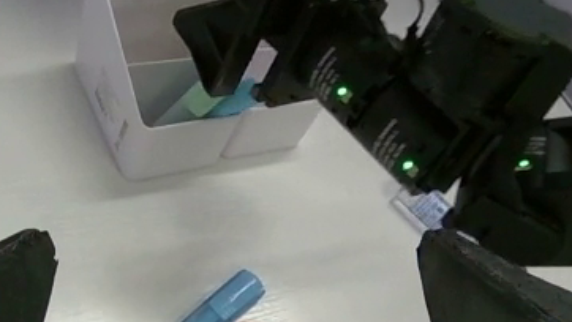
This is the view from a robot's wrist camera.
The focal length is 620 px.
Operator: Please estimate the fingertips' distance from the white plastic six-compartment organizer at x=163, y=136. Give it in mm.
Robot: Around 341 millimeters to the white plastic six-compartment organizer at x=163, y=136.
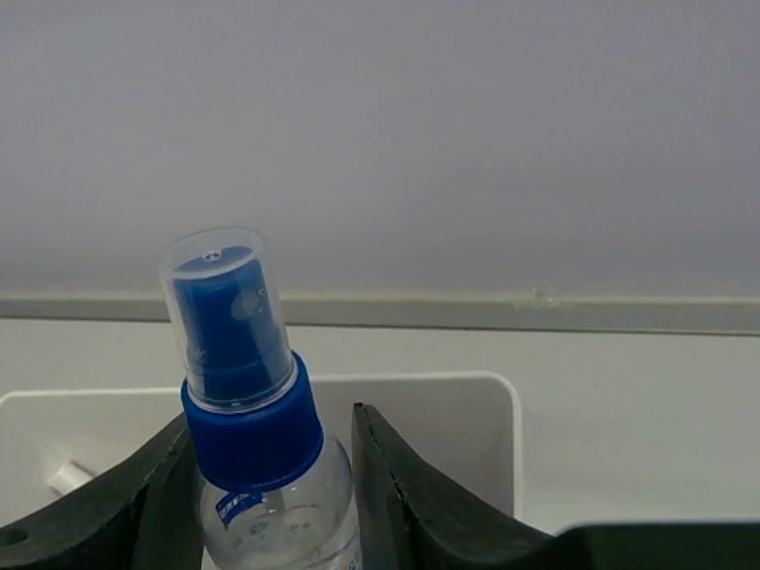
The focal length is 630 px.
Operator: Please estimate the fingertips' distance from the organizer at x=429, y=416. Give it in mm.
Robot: Around 61 millimeters to the organizer at x=429, y=416.
